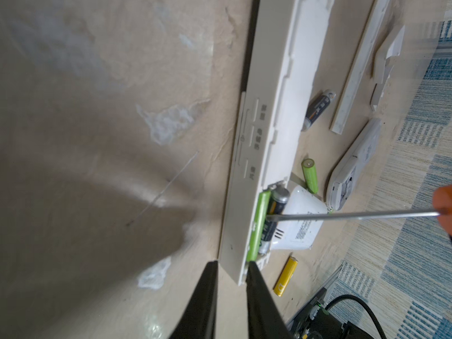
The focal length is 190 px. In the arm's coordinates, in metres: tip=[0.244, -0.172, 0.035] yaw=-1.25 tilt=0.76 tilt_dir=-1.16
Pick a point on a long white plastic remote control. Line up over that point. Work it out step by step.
Long white plastic remote control: pixel (276, 87)
Where the gripper would land: (201, 245)
Error right in the picture: about 0.025 m
Error up in the picture: about 0.080 m
Picture right, in the arm's axes = (cos(yaw), sin(yaw)) = (cos(-1.25), sin(-1.25)) = (0.315, -0.949)
Picture up, in the arm's axes = (-sin(yaw), cos(yaw)) = (0.949, 0.315)
Move = error right * picture right + error up * picture up = 0.025 * (0.315, -0.949) + 0.080 * (0.949, 0.315) = (0.084, 0.001) m
Target = tip + move = (0.244, -0.172) + (0.084, 0.001) = (0.328, -0.171) m
Distance to move = sqrt(0.084^2 + 0.001^2) = 0.084 m
Lined up before moving (within 0.02 m)? 0.084 >= 0.02, so no
